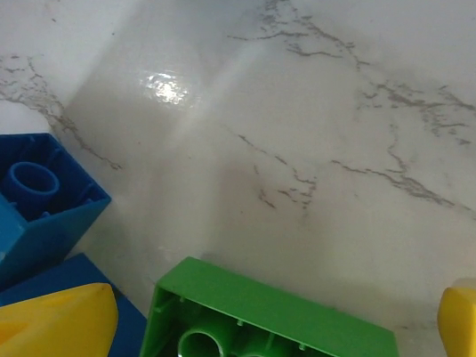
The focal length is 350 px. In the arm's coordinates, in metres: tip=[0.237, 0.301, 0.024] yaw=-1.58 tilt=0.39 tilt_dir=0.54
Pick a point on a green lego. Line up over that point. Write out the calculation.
Green lego: pixel (221, 326)
Where the gripper would land: (281, 297)
Offset right in the image: about -0.016 m
Offset up in the image: about -0.007 m
Image right, in the arm's axes = (cos(yaw), sin(yaw)) = (cos(-1.58), sin(-1.58)) = (-0.009, -1.000)
Image up, in the arm's axes = (-sin(yaw), cos(yaw)) = (1.000, -0.009)
Move = offset right * image right + offset up * image up = -0.016 * (-0.009, -1.000) + (-0.007) * (1.000, -0.009) = (-0.007, 0.016) m
New position = tip + move = (0.237, 0.301) + (-0.007, 0.016) = (0.230, 0.317) m
Length of the move = sqrt((-0.007)^2 + 0.016^2) = 0.017 m
Lined up before moving (within 0.02 m)? 0.017 < 0.02, so yes
